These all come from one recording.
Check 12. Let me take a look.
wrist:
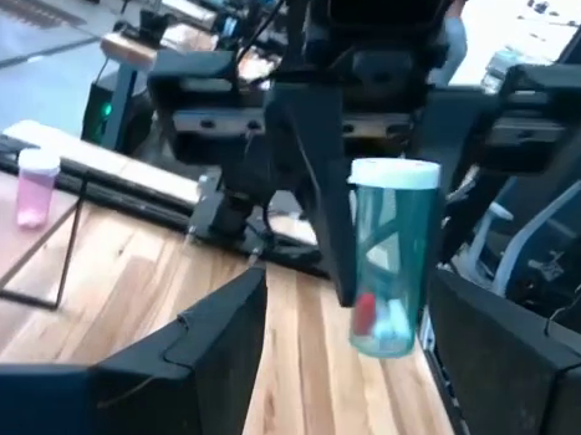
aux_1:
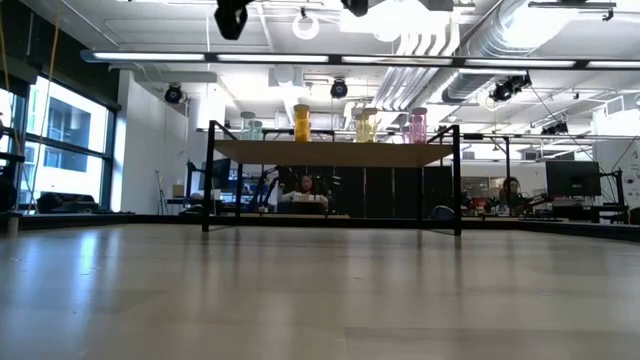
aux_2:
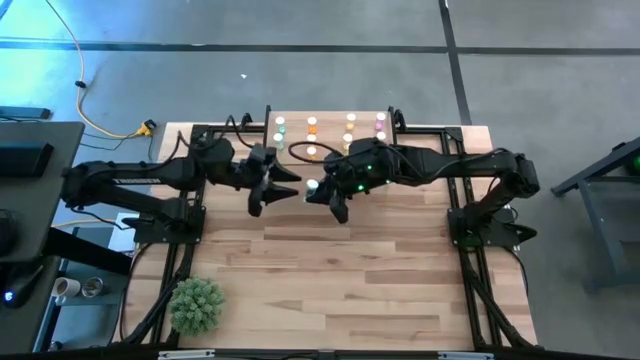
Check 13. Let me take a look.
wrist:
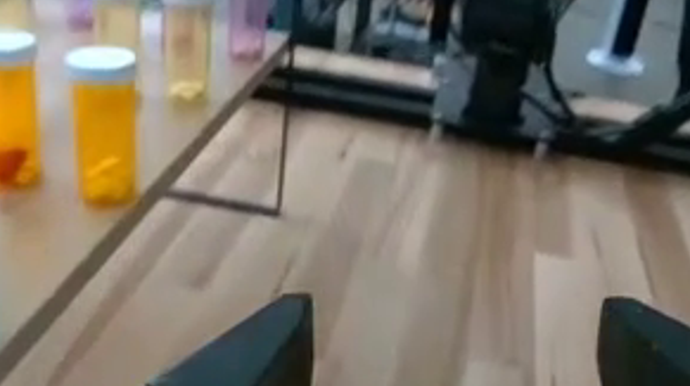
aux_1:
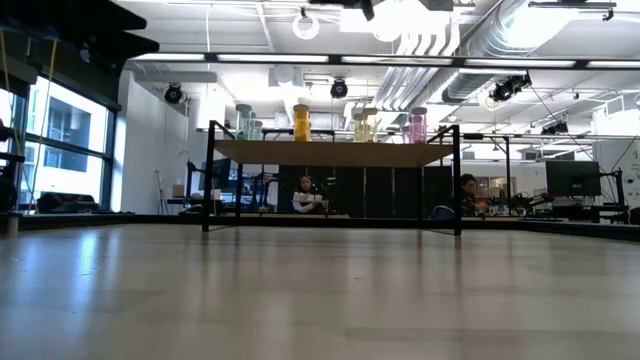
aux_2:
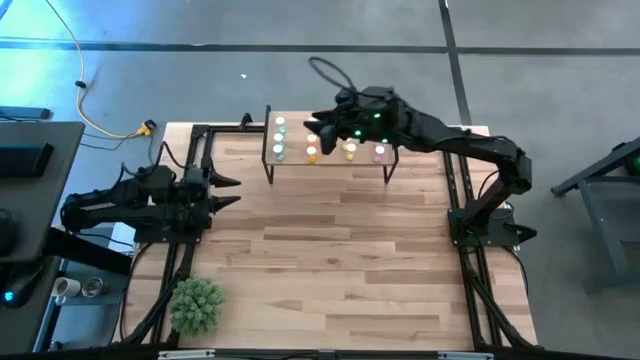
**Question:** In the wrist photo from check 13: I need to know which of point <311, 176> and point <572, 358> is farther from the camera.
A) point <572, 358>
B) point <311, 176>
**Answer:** B

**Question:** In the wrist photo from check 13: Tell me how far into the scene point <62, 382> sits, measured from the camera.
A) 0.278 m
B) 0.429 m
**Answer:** B

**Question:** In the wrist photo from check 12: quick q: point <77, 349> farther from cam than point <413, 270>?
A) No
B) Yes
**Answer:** B

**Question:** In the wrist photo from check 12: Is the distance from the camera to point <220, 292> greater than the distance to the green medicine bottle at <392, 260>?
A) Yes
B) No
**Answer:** B

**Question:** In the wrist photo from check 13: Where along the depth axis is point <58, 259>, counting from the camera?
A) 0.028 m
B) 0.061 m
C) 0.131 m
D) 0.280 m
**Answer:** D

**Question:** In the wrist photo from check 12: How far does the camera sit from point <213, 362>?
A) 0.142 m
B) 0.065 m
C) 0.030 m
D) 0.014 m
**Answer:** B

